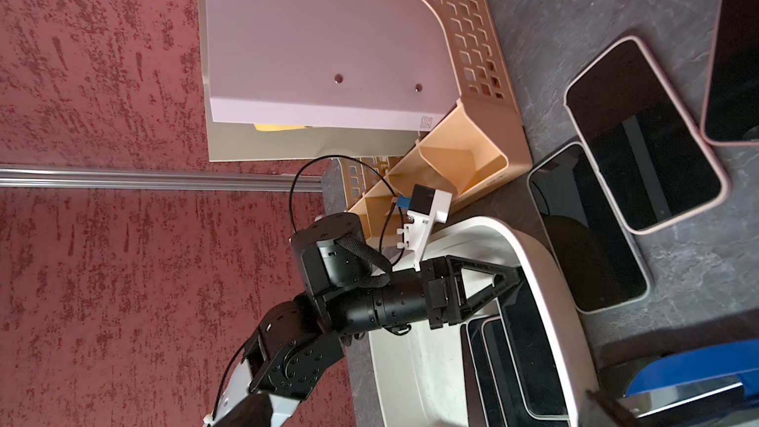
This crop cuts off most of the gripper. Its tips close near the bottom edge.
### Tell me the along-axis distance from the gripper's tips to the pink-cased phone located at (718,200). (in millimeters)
162

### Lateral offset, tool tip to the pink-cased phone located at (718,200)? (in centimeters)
21.5 right

